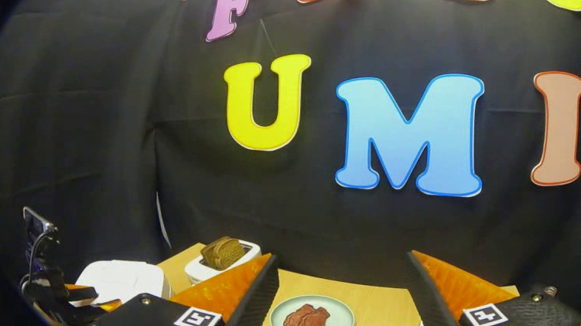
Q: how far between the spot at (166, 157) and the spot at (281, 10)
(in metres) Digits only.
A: 0.74
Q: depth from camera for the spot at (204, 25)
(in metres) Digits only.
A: 0.77
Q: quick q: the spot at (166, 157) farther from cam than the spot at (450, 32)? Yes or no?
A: yes
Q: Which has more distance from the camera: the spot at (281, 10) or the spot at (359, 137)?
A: spot at (281, 10)
